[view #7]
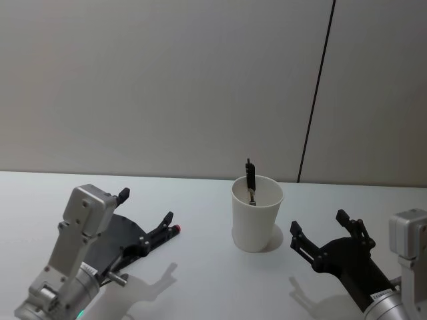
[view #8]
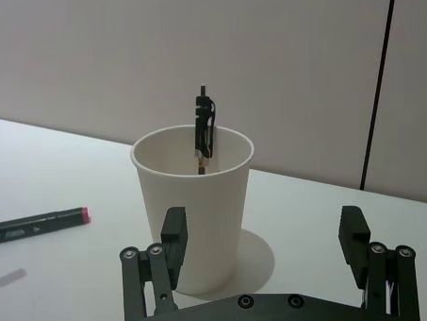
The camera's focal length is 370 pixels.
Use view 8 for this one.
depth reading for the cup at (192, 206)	10 inches
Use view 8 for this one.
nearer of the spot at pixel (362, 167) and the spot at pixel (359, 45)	the spot at pixel (359, 45)
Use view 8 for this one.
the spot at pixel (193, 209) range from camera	10 inches
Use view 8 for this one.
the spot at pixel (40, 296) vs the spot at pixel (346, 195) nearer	the spot at pixel (40, 296)
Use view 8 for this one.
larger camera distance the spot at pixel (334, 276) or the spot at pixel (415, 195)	the spot at pixel (415, 195)
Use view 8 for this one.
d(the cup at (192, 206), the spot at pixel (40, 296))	6 inches
